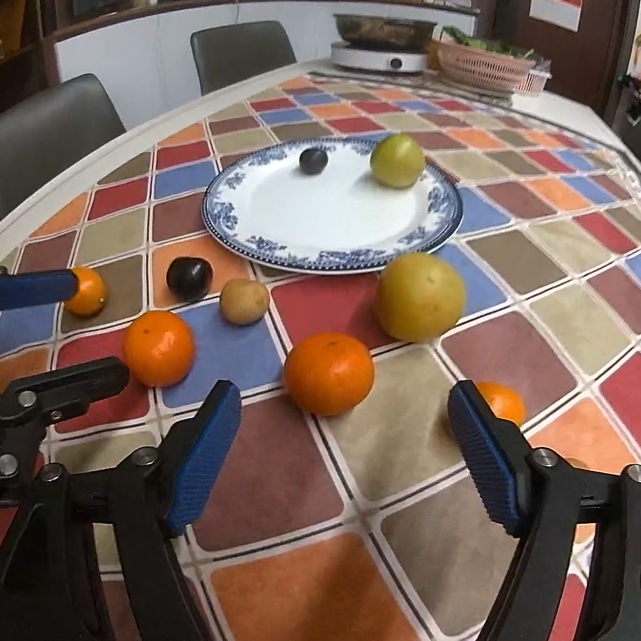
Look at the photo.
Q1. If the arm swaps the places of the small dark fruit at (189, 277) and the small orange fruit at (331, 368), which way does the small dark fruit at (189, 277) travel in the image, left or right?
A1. right

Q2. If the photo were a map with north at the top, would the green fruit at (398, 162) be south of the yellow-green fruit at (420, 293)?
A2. no

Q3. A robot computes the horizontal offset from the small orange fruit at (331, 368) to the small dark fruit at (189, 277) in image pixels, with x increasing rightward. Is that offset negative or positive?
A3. negative

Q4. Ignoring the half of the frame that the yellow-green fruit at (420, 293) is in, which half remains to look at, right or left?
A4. left

